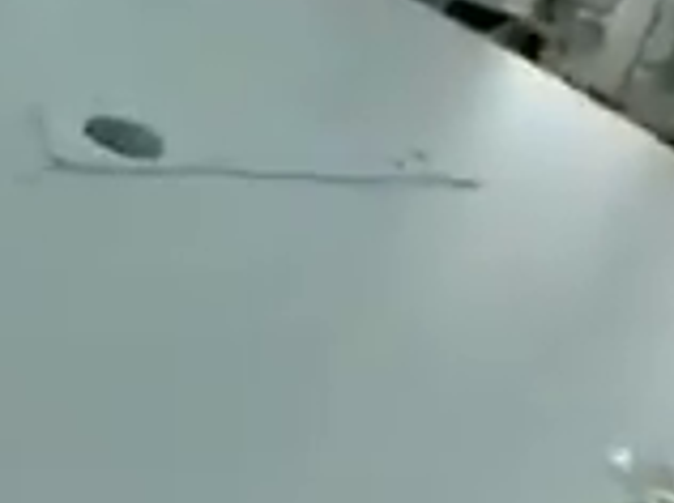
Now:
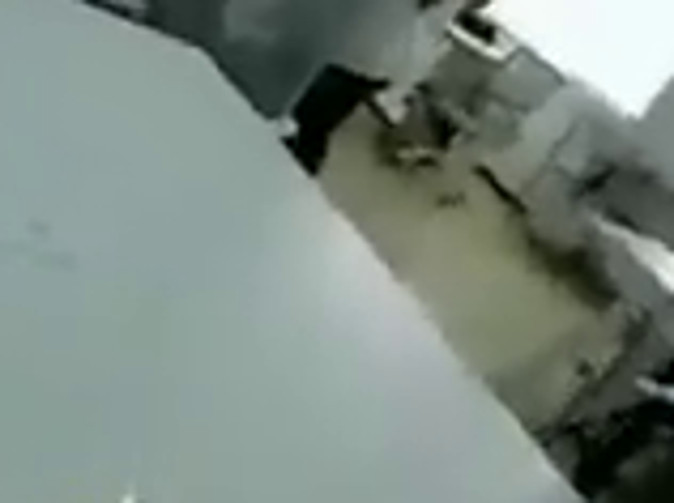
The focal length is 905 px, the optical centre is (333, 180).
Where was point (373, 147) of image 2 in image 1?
hidden
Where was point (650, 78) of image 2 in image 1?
out of view
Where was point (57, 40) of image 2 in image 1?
out of view
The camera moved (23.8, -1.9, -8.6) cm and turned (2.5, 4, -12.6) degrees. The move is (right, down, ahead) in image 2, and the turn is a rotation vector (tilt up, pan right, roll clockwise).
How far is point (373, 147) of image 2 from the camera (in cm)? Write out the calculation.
Match in image 1: hidden, so can't triangulate
Depth ≈ 497.8 cm
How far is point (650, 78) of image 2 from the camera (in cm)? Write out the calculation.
Match in image 1: out of view, so can't triangulate
Depth ≈ 504.7 cm
